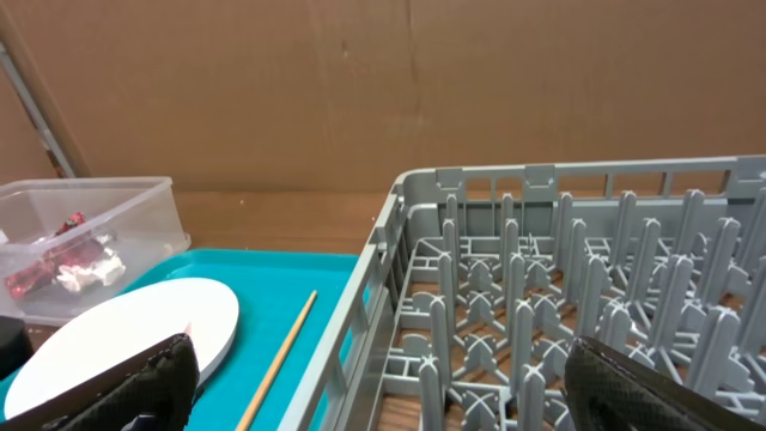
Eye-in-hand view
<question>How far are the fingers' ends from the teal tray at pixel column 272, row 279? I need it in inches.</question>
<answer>approximately 15.0 in</answer>
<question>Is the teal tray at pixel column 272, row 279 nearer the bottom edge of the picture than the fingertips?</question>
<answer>no</answer>
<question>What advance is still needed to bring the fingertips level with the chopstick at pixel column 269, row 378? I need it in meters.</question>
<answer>approximately 0.159 m</answer>
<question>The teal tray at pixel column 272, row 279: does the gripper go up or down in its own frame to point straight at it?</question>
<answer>down</answer>
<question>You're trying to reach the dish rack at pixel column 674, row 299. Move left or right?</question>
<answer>right</answer>
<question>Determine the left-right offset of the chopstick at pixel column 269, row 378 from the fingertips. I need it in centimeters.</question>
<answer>left 9.1 cm</answer>
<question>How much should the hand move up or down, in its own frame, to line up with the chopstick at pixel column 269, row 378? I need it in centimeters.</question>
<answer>down 18.3 cm</answer>
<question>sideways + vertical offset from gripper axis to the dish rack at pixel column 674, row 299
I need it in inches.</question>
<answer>right 7.9 in; down 3.6 in</answer>
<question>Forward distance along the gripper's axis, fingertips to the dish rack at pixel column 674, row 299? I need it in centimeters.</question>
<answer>approximately 14.4 cm</answer>
